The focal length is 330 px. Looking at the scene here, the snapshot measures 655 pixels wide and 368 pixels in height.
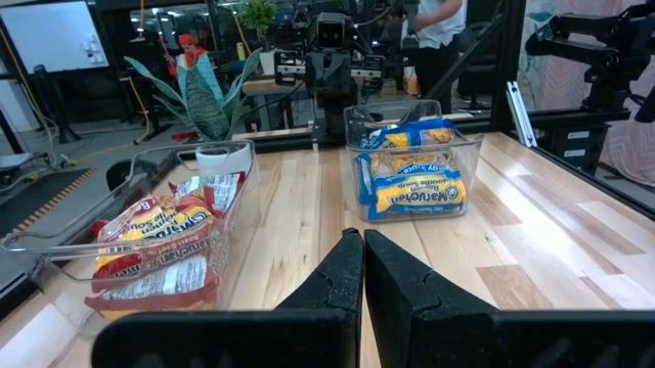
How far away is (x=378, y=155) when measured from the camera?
459 millimetres

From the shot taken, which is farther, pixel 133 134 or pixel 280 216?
pixel 133 134

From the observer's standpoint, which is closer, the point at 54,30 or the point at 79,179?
the point at 79,179

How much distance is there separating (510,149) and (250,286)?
0.546 meters

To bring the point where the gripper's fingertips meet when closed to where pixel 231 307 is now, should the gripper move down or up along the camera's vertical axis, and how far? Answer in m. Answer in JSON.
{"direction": "down", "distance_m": 0.103}

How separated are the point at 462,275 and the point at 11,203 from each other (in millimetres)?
3561

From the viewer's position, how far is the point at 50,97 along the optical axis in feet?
13.886

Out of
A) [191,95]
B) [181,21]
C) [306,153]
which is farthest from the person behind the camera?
[181,21]

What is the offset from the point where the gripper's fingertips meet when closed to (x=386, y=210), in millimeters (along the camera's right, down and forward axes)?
(64, 11, 332)

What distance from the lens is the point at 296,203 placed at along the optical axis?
1.707 ft

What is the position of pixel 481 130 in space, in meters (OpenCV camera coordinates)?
(0.341, -0.129, 0.747)

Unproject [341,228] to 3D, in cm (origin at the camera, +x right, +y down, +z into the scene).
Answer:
(1.4, 5.6, 44.8)

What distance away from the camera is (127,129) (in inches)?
181.01

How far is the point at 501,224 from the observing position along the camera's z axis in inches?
16.39

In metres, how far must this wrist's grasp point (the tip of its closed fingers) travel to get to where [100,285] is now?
0.288

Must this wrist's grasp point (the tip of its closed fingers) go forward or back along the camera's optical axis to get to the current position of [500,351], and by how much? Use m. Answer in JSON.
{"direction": "back", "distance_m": 0.074}

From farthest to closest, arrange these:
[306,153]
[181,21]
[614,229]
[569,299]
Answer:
1. [181,21]
2. [306,153]
3. [614,229]
4. [569,299]

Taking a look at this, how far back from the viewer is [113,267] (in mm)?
299

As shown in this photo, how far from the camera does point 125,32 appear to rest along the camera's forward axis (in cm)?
418.8

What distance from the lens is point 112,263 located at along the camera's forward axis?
30.1 cm

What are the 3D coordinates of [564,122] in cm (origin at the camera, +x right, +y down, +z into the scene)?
(51.9, -14.4, 72.8)

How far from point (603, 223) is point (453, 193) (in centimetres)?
17.8

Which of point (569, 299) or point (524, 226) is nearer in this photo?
point (569, 299)

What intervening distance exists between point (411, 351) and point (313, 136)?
2.305 feet

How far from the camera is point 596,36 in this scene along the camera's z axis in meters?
0.692

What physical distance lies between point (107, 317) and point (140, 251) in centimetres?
6.5

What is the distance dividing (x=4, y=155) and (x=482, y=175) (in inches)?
188.95
